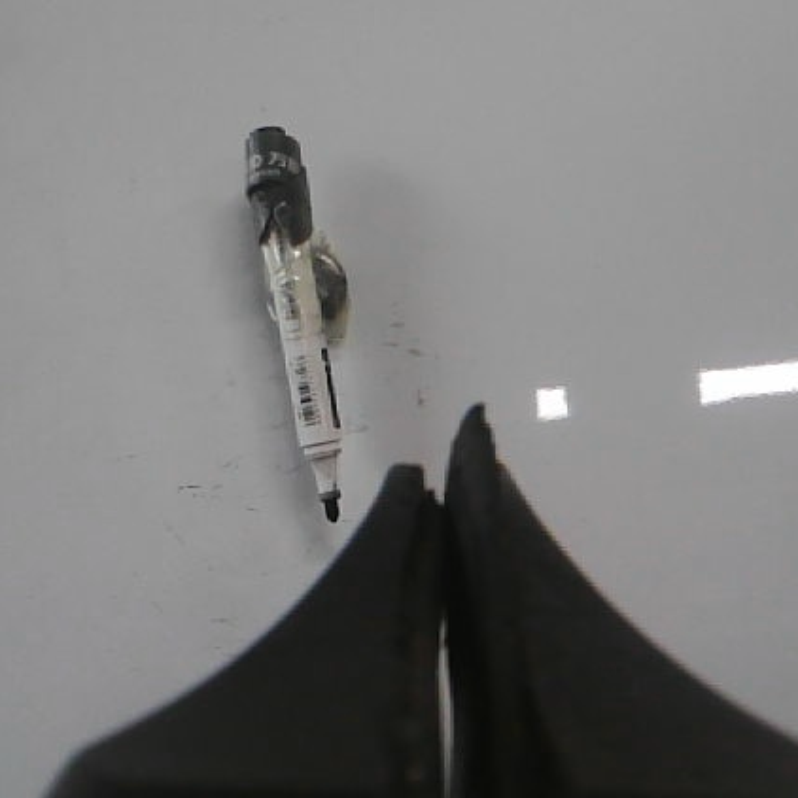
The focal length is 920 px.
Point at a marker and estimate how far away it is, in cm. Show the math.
Location: (280, 199)
Opposite edges: (267, 127), (327, 517)
Size in the image = √((327 - 267)² + (517 - 127)²) = 395 px
True size ≈ 13.7 cm
Depth = focal length × true size / size in the image = 920 × 13.7 / 395 = 31.9 cm
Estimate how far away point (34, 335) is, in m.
0.342
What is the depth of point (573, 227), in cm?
34.6
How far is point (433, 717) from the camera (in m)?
0.072
